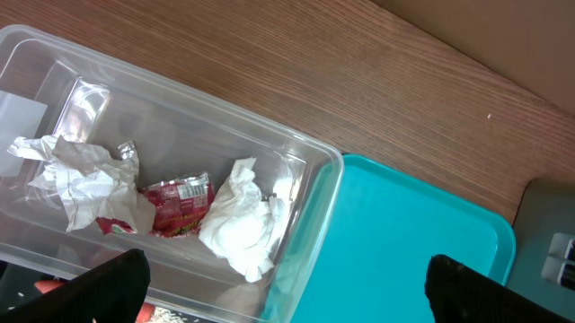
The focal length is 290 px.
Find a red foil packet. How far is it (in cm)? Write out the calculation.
Pixel: (175, 205)
Opposite edges: (175, 179), (186, 234)
Span in pixels = √((186 − 175)² + (234 − 179)²) = 56 px
Actual span ≈ 6.4 cm
Distance from the camera = focal length × actual span ÷ span in pixels = 290 × 6.4 ÷ 56 = 33.1 cm
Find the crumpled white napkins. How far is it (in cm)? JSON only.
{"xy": [242, 220], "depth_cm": 31.3}
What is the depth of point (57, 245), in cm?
30.0
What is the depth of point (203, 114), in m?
0.346
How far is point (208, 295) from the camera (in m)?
0.319
